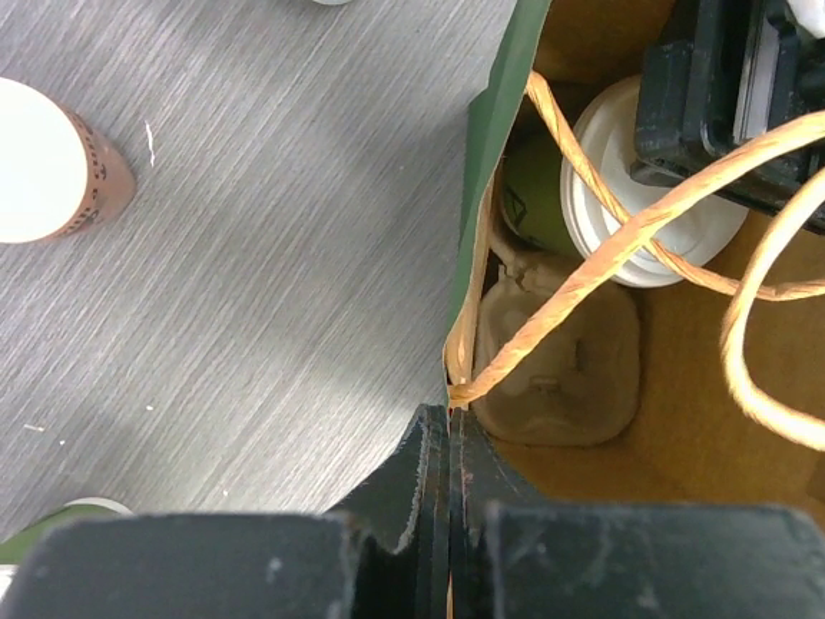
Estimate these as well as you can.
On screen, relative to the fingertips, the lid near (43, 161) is higher.
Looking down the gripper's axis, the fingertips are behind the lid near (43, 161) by 137mm.
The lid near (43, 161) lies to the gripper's left.
